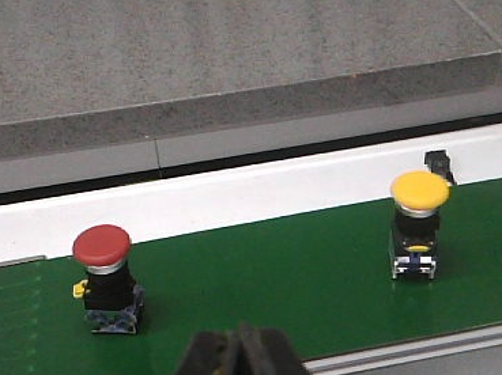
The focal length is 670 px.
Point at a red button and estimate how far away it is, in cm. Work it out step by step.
Position in the image: (101, 245)
Edges: (74, 245), (129, 245)
Span in pixels = 129 - 74 = 55 px
Actual span: about 3.7 cm
Distance = focal length * actual span / span in pixels = 670 * 3.7 / 55 = 45.1 cm
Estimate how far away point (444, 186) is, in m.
0.453
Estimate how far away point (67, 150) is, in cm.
68.4
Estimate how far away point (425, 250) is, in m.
0.469
